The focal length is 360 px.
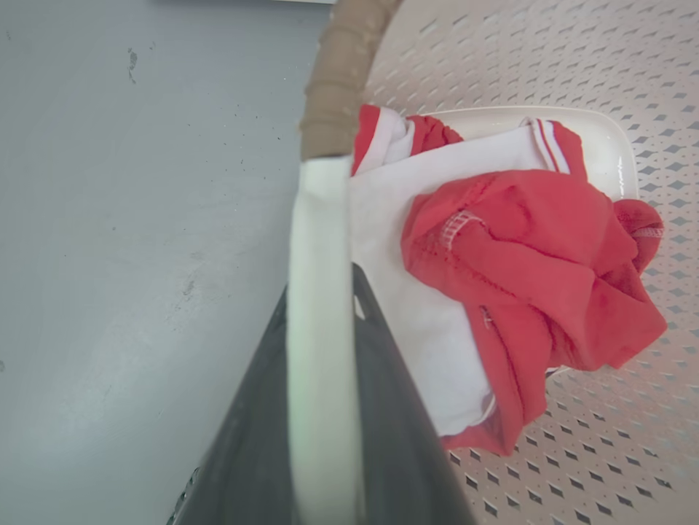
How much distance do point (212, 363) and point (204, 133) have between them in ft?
0.975

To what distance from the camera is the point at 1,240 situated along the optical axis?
40.5 centimetres

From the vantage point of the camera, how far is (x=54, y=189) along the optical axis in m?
0.414

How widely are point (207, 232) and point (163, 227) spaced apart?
0.175 ft

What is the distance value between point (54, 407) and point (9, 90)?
394mm

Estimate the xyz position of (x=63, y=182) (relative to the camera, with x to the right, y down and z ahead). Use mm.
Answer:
(-352, -98, 416)

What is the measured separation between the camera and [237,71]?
0.447 meters

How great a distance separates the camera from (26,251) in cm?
41.2

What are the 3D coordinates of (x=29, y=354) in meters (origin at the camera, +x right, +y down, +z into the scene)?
(-0.395, 0.114, 0.417)

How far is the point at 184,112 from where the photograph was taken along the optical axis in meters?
0.439

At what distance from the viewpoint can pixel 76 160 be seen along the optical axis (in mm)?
417

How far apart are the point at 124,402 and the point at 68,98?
38.4 cm

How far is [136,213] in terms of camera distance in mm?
433

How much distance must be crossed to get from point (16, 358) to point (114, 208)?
0.723 feet

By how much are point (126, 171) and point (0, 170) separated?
0.149 m

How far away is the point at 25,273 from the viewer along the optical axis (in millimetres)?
413

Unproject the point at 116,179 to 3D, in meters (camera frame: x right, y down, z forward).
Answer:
(-0.290, -0.103, 0.428)

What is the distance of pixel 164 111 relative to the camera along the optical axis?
17.10 inches
